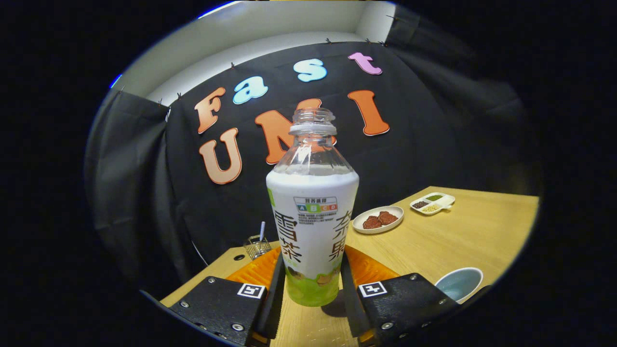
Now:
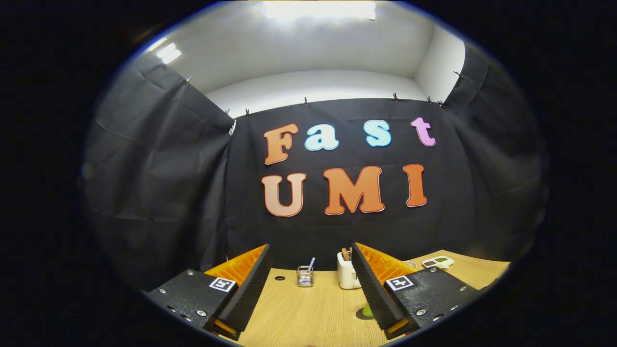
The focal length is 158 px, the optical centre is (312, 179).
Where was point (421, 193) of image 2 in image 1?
[378, 118]
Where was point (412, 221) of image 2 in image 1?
[378, 153]
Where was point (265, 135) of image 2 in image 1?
[195, 107]
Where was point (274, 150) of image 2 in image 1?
[204, 117]
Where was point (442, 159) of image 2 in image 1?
[394, 84]
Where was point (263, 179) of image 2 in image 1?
[200, 150]
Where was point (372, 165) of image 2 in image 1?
[309, 98]
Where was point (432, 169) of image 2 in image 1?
[384, 94]
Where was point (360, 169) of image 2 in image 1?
[295, 106]
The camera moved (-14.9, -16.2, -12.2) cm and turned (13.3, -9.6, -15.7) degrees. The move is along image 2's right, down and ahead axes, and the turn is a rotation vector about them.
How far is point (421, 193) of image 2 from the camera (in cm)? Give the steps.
Match in image 1: (378, 118)
Lens distortion: too large to triangulate
Depth by eye ≈ 79.6 cm
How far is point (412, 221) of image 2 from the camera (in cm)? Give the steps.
Match in image 1: (378, 153)
Lens distortion: too large to triangulate
Depth by eye ≈ 75.4 cm
